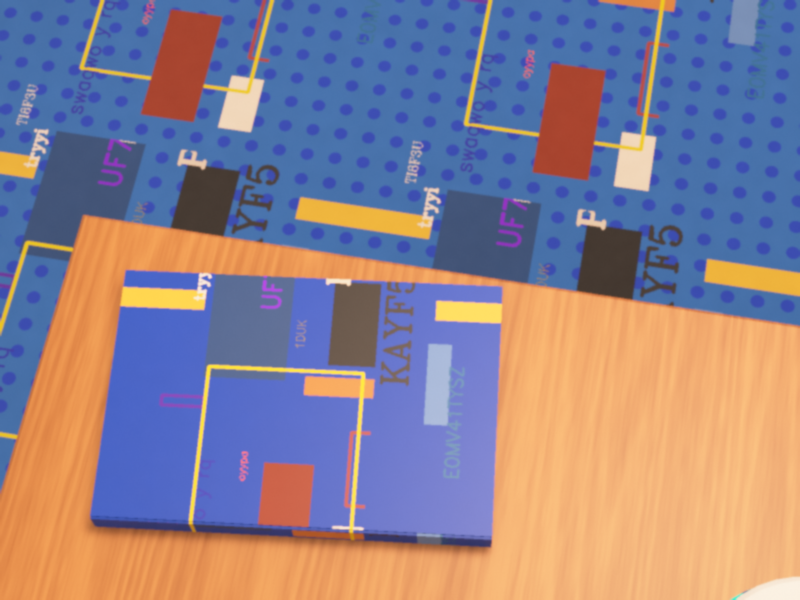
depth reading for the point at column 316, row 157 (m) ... 1.547
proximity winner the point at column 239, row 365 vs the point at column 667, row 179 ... point at column 239, row 365
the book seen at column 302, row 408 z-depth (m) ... 0.734
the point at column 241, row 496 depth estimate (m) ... 0.718
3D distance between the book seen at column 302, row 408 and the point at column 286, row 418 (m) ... 0.008
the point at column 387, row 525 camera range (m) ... 0.711
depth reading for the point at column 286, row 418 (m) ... 0.732
